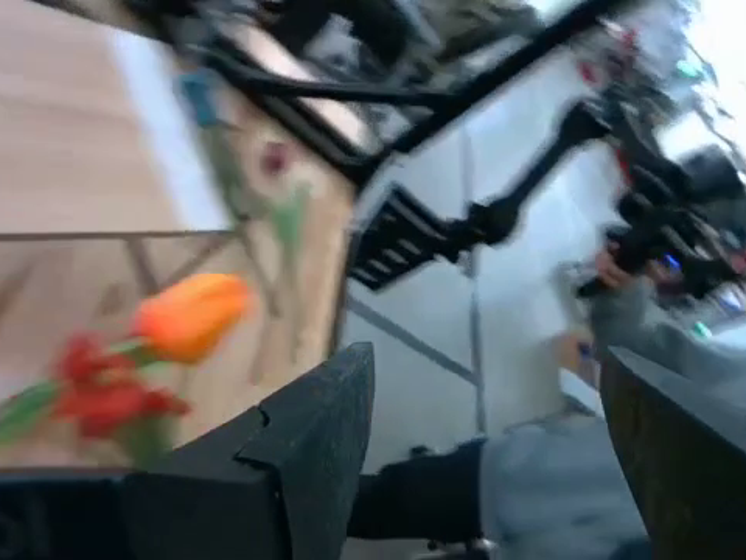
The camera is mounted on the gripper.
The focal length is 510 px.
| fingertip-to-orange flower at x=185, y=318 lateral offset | left 5 inches |
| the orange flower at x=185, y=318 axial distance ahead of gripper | 4 inches |
